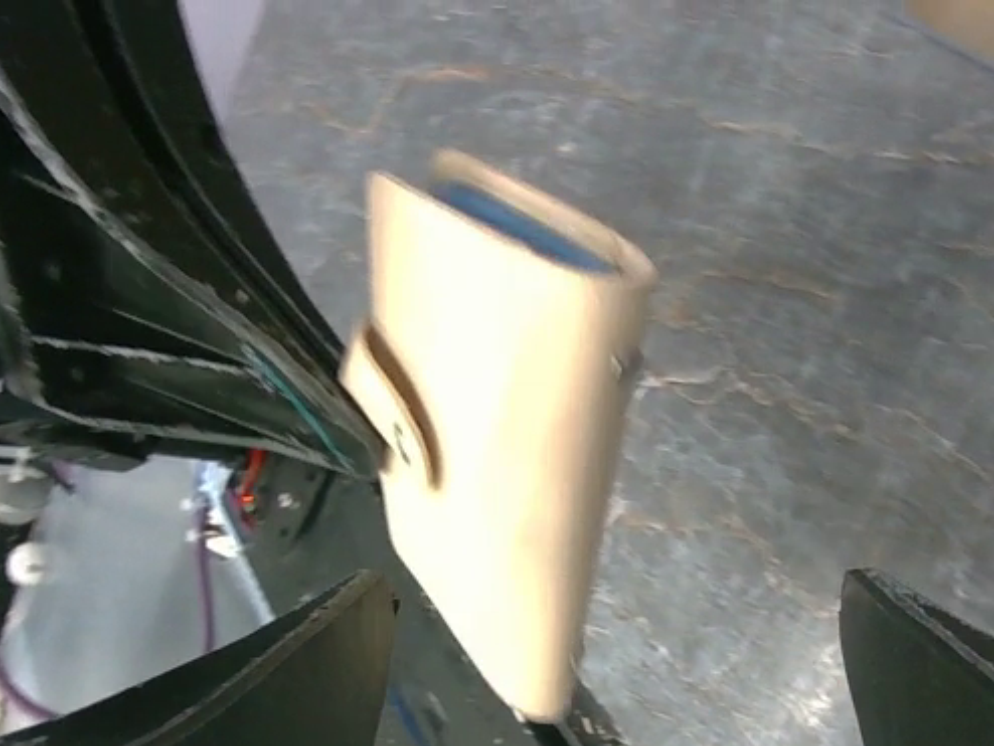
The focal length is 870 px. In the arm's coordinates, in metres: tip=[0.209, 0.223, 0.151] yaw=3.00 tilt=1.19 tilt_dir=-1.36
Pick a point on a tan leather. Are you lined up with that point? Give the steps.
Tan leather: at (493, 350)
Where the gripper would land if lowered vertically: (937, 606)
Error right in the picture ≈ -0.020 m
Error up in the picture ≈ 0.044 m
Picture right, in the arm's axes = (cos(yaw), sin(yaw)) = (cos(3.00), sin(3.00)) = (-0.990, 0.141)
Picture up, in the arm's axes = (-sin(yaw), cos(yaw)) = (-0.141, -0.990)
Move = error right * picture right + error up * picture up = -0.020 * (-0.990, 0.141) + 0.044 * (-0.141, -0.990) = (0.014, -0.046) m
Target = tip + move = (0.209, 0.223) + (0.014, -0.046) = (0.223, 0.177) m
Length of the move = sqrt(0.014^2 + (-0.046)^2) = 0.048 m
Lined up (within 0.02 m)? 0.048 >= 0.02, so no
